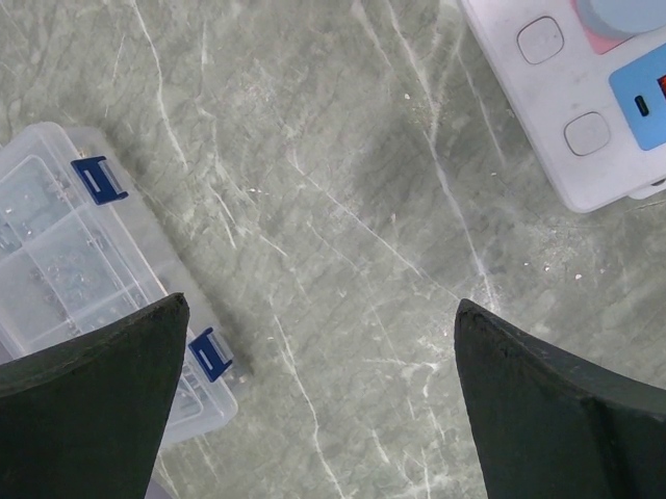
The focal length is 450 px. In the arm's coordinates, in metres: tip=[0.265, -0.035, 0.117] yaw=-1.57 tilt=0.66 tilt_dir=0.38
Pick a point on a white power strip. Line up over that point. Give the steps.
White power strip: at (549, 67)
Going straight down, the gripper lands at: (383, 231)
Error right in the picture ~ 0.071 m
Error up in the picture ~ 0.080 m
Picture right, in the arm's axes = (cos(yaw), sin(yaw)) = (cos(-1.57), sin(-1.57)) = (0.001, -1.000)
Picture up, in the arm's axes = (-sin(yaw), cos(yaw)) = (1.000, 0.001)
Move = error right * picture right + error up * picture up = 0.071 * (0.001, -1.000) + 0.080 * (1.000, 0.001) = (0.080, -0.071) m
Goal = tip + move = (0.265, -0.035) + (0.080, -0.071) = (0.345, -0.106) m
Length of the move = sqrt(0.080**2 + (-0.071)**2) = 0.107 m
Already lined up (within 0.02 m)? 0.107 >= 0.02, so no
